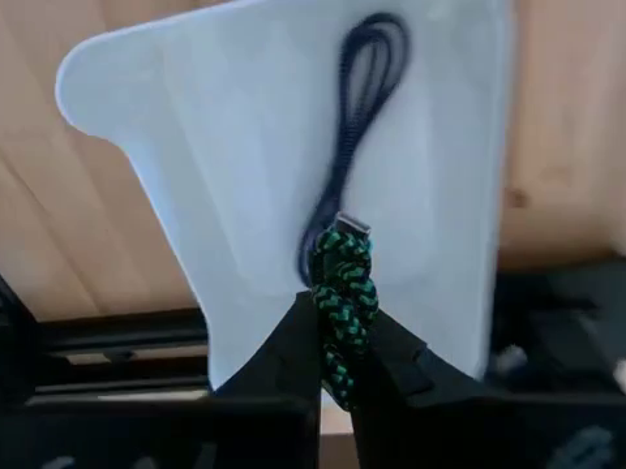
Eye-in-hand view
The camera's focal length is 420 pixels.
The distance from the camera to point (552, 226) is 0.252 meters.
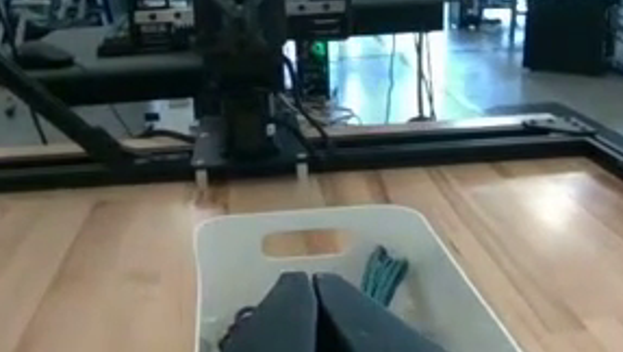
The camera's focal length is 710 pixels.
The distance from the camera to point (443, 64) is 5.045 meters.
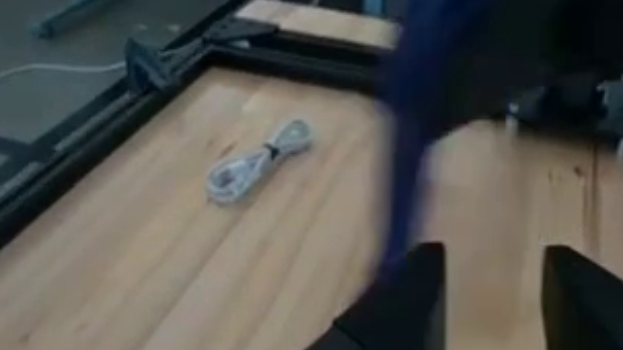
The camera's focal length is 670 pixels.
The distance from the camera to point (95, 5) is 3.096 meters.
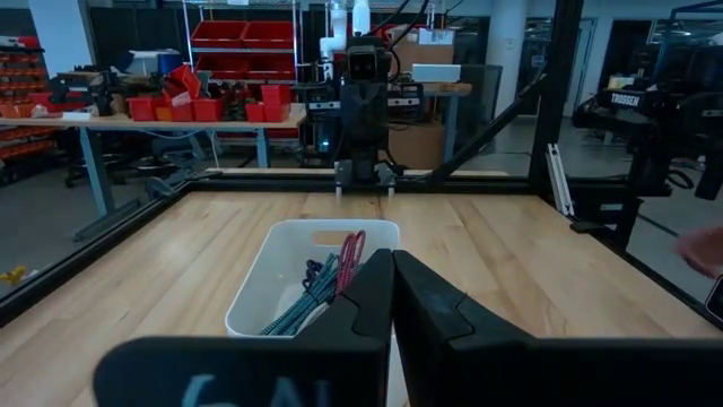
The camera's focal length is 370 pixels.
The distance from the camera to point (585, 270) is 0.477 meters.
